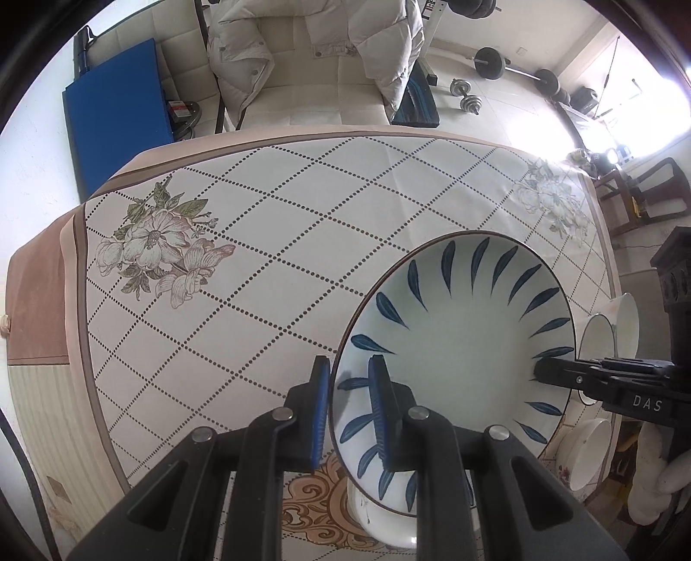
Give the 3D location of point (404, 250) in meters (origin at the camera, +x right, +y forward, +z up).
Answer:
(0.057, 0.256, 0.044)

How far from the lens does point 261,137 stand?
0.259 metres

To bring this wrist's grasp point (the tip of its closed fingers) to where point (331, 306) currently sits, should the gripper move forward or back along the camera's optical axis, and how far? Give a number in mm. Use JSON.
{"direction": "forward", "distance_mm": 110}

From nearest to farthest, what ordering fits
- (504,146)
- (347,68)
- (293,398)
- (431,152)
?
(293,398), (431,152), (504,146), (347,68)

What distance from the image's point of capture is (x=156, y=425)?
204 millimetres

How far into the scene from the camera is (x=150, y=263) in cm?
22.5

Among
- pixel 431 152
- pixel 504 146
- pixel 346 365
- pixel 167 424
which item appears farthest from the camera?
pixel 504 146

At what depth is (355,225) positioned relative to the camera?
253 mm

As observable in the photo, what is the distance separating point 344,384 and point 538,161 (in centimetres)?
44.1

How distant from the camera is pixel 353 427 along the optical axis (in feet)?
0.399

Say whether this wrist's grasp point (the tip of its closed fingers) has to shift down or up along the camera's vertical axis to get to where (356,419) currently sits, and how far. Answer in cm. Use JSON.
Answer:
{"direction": "down", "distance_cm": 2.9}

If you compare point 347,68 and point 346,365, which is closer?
point 346,365

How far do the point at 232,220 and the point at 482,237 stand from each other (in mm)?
223

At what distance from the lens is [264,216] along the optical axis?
244 millimetres

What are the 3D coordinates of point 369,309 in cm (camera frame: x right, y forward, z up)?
(1.1, 12.5, -0.7)

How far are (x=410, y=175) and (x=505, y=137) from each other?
1.562m

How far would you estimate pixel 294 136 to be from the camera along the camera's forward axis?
10.37 inches

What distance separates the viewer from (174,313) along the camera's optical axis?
0.223 m

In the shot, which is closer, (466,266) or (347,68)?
(466,266)

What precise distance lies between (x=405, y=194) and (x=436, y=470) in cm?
26.2

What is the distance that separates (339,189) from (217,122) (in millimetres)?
626

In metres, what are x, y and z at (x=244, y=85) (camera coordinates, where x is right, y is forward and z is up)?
(-0.290, 0.531, 0.588)

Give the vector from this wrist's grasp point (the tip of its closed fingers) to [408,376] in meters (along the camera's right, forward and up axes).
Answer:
(0.035, 0.011, -0.012)

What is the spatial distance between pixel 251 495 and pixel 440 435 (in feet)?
0.179

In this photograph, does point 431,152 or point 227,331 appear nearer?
point 227,331

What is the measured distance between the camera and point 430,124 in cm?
105.3

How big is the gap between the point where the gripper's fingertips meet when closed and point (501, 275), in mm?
111
